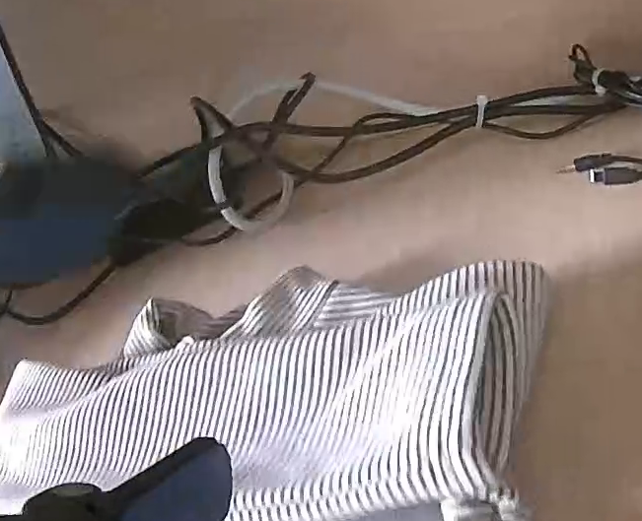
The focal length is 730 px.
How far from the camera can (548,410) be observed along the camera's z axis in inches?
11.03

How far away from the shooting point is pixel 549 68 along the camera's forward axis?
1.554 ft

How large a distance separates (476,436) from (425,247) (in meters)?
0.204

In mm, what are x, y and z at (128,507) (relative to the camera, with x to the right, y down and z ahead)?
(-28, 34, 96)

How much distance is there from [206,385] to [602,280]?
0.188 meters

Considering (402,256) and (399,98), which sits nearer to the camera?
(402,256)

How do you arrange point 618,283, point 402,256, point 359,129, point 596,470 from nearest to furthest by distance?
1. point 596,470
2. point 618,283
3. point 402,256
4. point 359,129

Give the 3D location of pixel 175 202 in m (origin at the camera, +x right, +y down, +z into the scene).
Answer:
(-0.108, -0.042, 0.531)

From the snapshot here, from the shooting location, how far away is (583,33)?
1.492 ft

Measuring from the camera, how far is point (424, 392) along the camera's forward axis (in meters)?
0.239

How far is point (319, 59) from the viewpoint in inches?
19.81

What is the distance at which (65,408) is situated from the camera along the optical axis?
347 millimetres

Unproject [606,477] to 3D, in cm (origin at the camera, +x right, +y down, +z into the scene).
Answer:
(10.1, 7.9, 24.2)

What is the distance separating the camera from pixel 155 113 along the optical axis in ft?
1.820

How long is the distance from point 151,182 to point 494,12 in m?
0.279

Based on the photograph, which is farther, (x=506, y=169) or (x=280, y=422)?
(x=506, y=169)

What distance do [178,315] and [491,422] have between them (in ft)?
0.741

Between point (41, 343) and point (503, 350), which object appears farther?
point (41, 343)

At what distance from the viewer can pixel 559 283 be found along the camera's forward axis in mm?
340

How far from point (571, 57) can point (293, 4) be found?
194mm

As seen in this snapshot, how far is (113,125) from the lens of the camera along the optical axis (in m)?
0.567

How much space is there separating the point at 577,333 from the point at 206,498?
231 mm

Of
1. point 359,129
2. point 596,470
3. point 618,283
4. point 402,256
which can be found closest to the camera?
point 596,470
